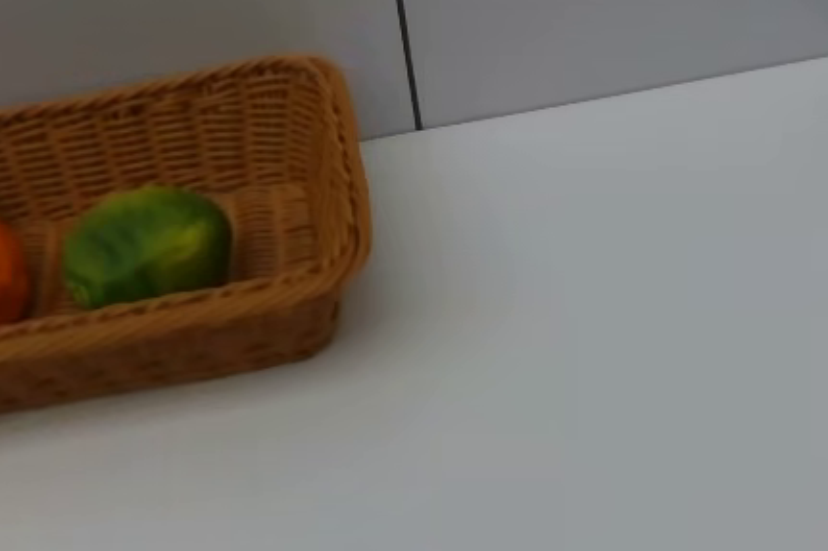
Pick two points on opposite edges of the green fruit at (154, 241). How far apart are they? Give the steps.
Actual span ≈ 7.7 cm
Edge pixels: (65, 258), (229, 228)
Apparent span = √((229 - 65)² + (258 - 228)²) = 167 px
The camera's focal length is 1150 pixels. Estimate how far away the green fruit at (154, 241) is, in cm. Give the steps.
Distance = focal length × actual span / apparent span = 1150 × 7.7 / 167 = 53.0 cm
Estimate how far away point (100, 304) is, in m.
0.524
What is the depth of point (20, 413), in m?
0.556
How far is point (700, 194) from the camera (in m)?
0.614
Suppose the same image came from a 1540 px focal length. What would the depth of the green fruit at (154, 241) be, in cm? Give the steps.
Distance = focal length × actual span / apparent span = 1540 × 7.7 / 167 = 71.0 cm
